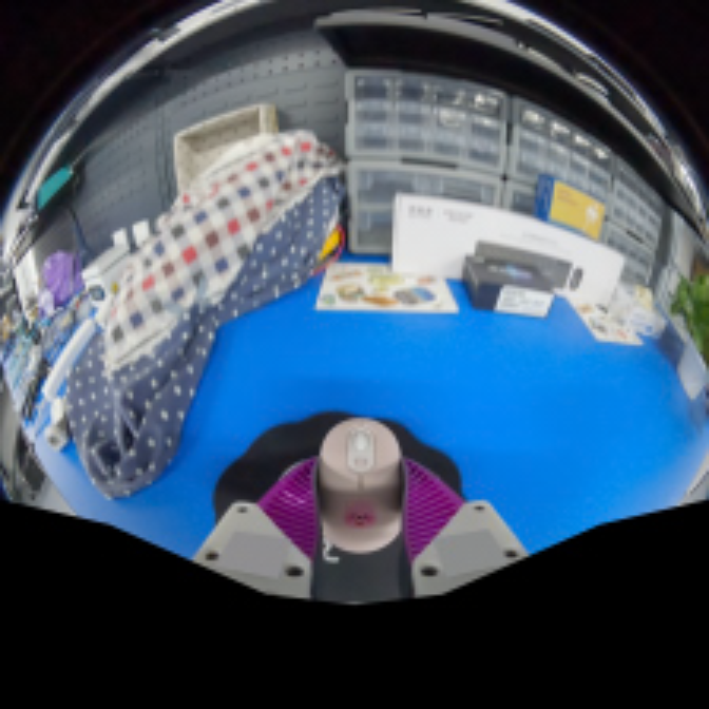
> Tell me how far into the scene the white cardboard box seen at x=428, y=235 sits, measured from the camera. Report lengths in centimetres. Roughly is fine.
42
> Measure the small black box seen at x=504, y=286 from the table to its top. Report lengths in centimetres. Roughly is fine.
5
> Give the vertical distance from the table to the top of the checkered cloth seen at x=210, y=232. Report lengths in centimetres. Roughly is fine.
24
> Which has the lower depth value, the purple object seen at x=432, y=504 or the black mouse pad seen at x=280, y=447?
purple object
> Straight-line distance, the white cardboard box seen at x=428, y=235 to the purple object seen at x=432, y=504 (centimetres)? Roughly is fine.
42
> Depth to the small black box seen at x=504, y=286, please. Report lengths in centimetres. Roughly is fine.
36
